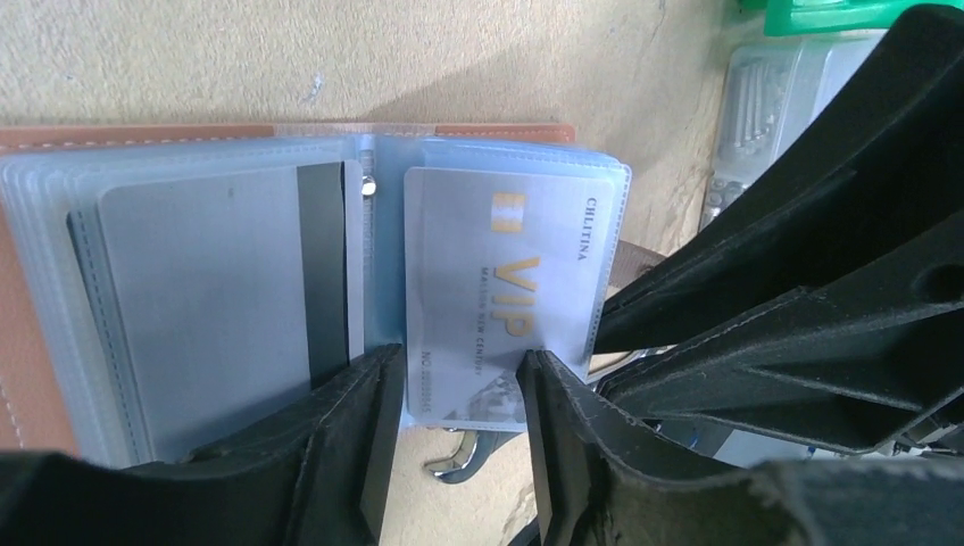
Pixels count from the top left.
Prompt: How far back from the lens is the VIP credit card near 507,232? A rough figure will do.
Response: 126 millimeters

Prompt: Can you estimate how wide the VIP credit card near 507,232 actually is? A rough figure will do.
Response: 54 millimeters

